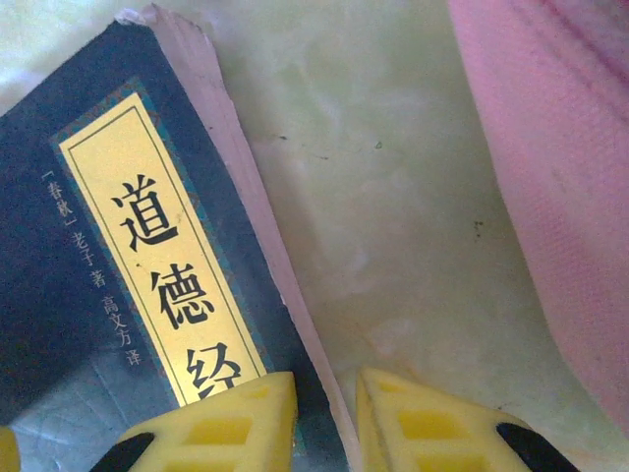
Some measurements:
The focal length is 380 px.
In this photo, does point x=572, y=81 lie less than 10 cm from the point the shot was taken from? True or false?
true
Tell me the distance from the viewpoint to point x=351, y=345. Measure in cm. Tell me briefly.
Looking through the camera, point x=351, y=345 is about 9.7 cm away.
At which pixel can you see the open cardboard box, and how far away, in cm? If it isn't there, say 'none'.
none
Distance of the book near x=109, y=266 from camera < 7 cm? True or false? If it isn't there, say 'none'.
false
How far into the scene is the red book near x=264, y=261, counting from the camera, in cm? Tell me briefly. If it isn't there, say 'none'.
none
